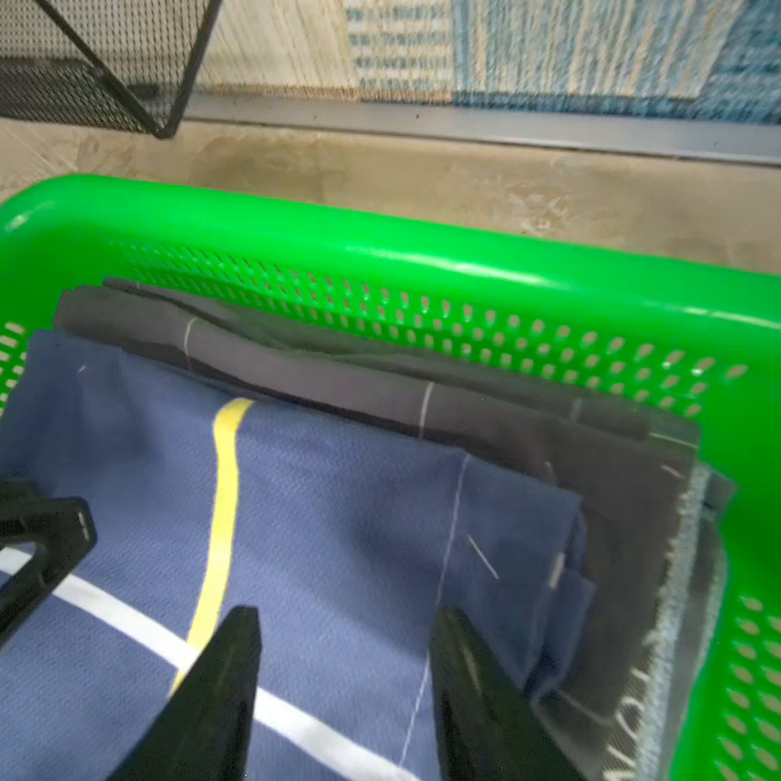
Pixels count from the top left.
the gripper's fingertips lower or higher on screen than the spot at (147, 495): lower
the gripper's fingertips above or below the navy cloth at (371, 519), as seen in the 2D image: below
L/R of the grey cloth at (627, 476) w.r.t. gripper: right
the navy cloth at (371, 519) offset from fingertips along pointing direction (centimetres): 3.8
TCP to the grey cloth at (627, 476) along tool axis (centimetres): 2.8
